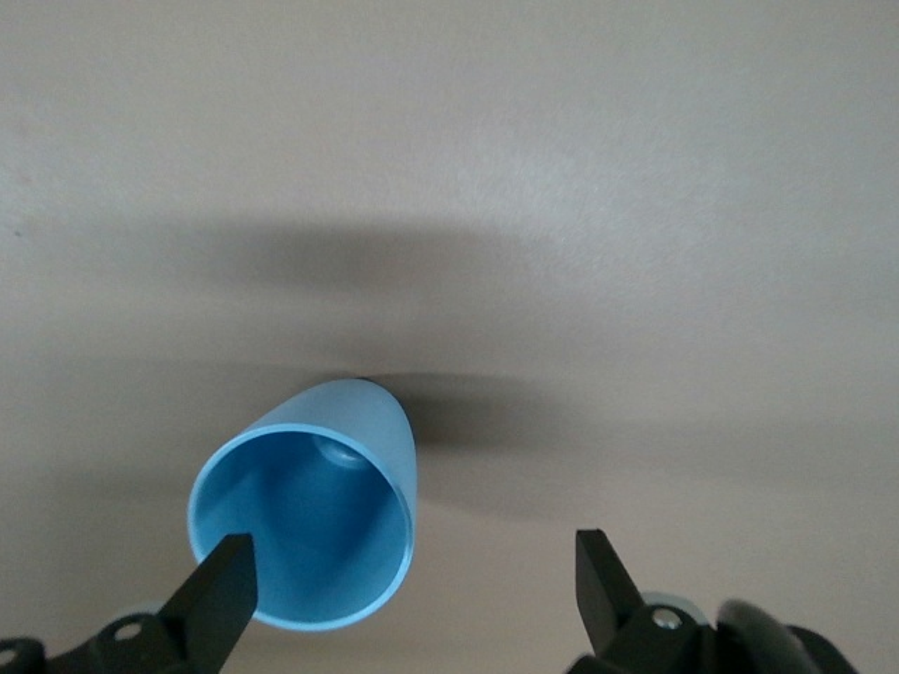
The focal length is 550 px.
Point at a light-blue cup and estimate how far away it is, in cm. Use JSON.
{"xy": [316, 480], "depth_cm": 27.5}
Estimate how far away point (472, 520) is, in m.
0.304
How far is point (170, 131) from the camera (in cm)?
26.8
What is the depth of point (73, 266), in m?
0.282
